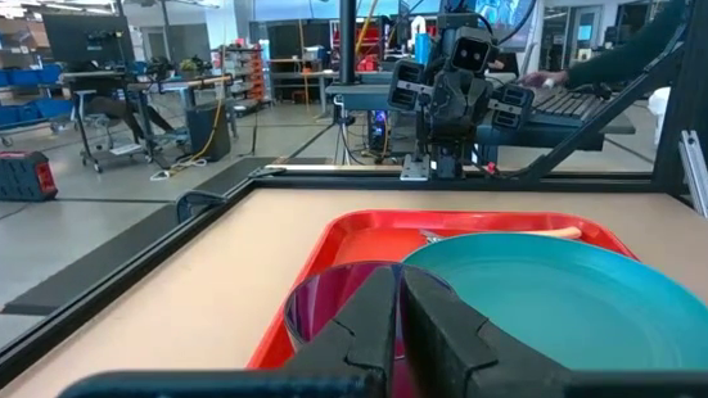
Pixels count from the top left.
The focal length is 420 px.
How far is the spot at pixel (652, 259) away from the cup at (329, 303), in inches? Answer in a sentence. The segment joining the spot at pixel (652, 259) and the cup at (329, 303) has a length of 19.6 in.
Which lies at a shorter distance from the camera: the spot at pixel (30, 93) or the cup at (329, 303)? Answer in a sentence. Of the spot at pixel (30, 93) and the cup at (329, 303), the one in front from the camera's view is the cup at (329, 303).
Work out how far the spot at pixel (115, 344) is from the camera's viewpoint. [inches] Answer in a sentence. In camera coordinates, the spot at pixel (115, 344) has a depth of 16.8 in.
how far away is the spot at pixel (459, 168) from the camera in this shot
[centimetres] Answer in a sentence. In this image, the depth of the spot at pixel (459, 168) is roughly 81.8 cm.
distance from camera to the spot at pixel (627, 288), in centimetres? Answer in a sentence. Seen from the camera, the spot at pixel (627, 288) lies at a depth of 37.1 cm.
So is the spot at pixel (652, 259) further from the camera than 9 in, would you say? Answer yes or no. yes
